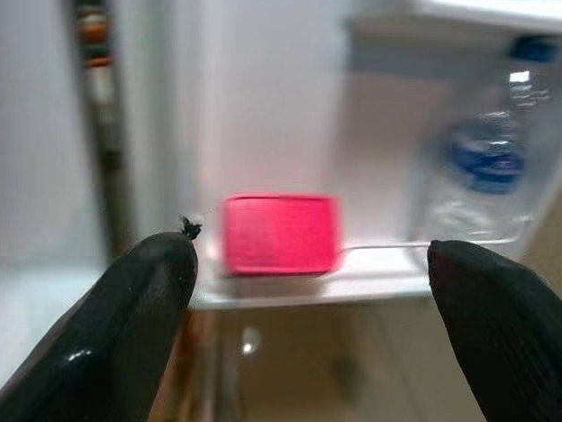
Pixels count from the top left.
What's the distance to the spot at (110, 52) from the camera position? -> roughly 19.3 centimeters
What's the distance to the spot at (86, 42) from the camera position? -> roughly 19.0 centimeters
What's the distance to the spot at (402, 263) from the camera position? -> roughly 31.2 centimeters
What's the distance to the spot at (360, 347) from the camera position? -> roughly 90.7 centimeters
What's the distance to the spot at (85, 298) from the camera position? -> roughly 6.8 centimeters
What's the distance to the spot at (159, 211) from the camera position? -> roughly 25.8 centimeters
